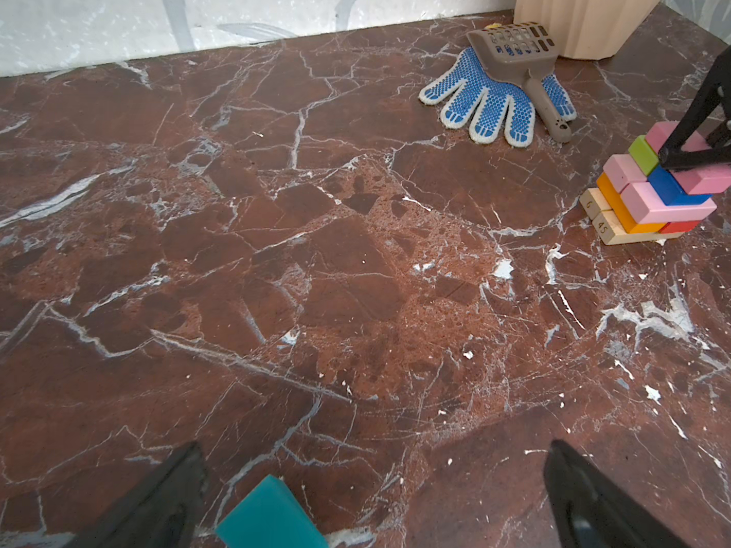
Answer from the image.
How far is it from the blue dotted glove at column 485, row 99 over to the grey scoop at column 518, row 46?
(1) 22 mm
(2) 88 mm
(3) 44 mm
2
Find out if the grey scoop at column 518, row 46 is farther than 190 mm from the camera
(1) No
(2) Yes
2
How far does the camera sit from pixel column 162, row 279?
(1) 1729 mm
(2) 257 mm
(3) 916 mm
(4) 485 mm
2
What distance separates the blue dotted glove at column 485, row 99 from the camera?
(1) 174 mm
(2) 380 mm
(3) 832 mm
2
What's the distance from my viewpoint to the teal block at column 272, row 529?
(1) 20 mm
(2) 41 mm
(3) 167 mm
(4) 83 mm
3
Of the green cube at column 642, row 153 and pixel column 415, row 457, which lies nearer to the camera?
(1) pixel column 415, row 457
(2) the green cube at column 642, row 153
1
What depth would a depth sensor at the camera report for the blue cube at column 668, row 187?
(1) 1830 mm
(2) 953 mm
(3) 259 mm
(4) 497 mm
3
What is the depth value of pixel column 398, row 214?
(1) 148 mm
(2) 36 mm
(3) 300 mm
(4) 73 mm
3
